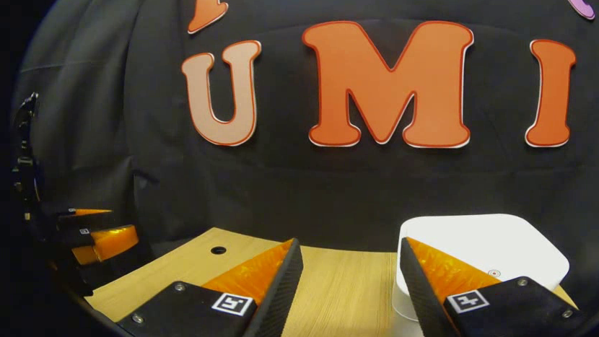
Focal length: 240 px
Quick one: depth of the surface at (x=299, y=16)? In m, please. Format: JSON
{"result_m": 0.386}
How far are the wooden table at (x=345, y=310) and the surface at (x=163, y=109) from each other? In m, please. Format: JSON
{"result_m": 0.796}
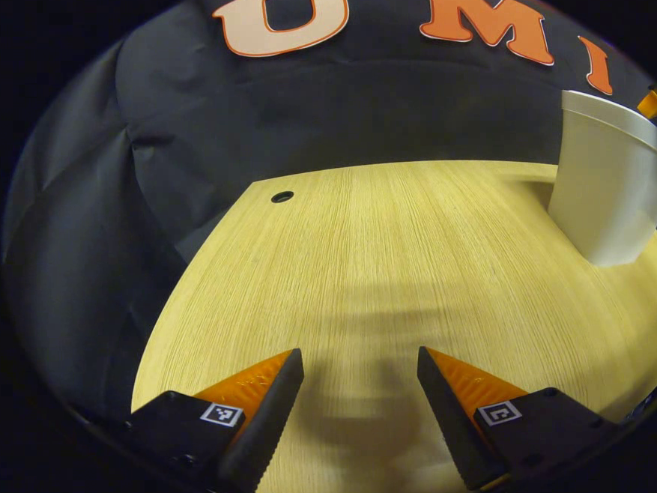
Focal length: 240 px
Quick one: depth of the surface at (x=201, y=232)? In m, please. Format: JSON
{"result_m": 0.593}
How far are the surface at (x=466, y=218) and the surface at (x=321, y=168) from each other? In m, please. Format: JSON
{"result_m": 0.390}
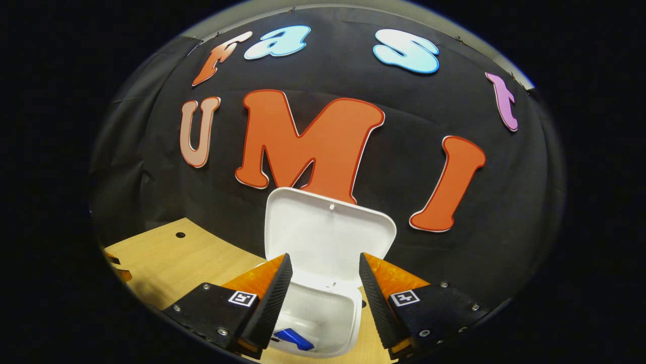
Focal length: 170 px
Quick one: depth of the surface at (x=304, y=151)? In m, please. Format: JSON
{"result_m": 0.343}
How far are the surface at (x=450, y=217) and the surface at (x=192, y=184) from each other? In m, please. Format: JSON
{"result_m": 0.900}
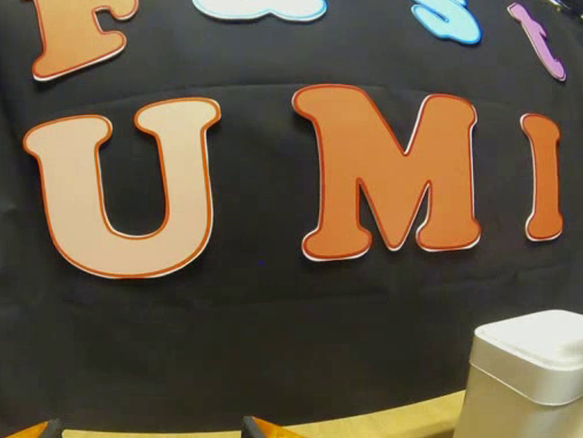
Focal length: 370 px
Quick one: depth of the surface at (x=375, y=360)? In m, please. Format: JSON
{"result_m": 0.672}
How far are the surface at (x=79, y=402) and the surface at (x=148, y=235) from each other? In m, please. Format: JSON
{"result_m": 0.438}
